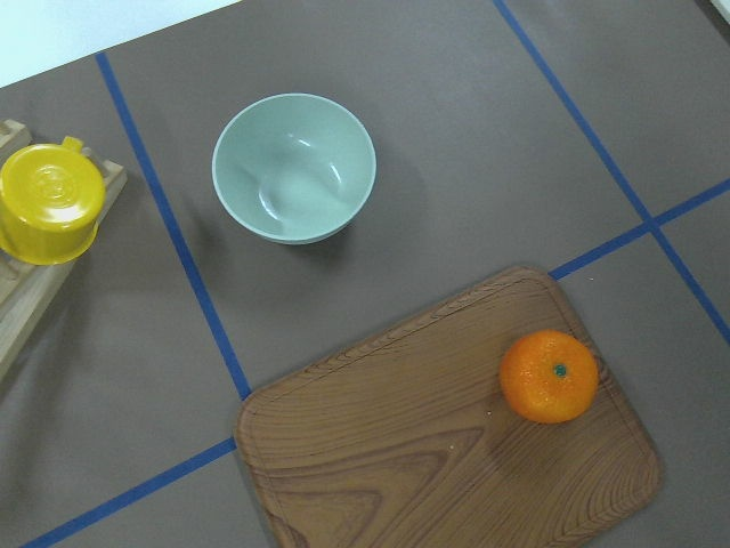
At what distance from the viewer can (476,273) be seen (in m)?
0.483

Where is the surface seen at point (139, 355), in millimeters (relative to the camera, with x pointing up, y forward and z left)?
(-66, 447, 190)

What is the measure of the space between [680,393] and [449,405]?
0.668ft

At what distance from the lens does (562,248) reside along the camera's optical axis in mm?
493

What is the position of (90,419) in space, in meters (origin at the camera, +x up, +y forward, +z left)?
(-0.115, 0.429, 0.223)

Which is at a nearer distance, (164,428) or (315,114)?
(164,428)

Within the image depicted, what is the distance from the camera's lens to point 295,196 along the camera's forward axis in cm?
49.3

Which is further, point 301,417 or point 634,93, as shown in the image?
point 634,93

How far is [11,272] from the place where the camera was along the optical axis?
40.0cm

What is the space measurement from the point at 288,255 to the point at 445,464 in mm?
223

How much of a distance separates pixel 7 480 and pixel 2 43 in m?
0.420

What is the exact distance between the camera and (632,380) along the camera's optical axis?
46.0 centimetres

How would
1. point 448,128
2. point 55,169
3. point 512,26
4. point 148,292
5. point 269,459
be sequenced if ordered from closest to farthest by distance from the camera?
point 55,169 → point 269,459 → point 148,292 → point 448,128 → point 512,26

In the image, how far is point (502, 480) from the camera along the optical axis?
42.2 centimetres

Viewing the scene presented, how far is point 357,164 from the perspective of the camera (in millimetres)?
467

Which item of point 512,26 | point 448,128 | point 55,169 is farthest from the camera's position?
point 512,26

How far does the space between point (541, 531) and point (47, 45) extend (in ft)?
2.104

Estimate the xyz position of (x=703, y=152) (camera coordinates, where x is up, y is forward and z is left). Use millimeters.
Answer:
(125, 529, -338)

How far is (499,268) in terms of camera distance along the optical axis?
485 millimetres

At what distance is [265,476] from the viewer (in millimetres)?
413

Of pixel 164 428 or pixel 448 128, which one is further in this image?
pixel 448 128

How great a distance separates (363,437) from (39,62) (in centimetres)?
48.2

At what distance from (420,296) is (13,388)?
0.349m
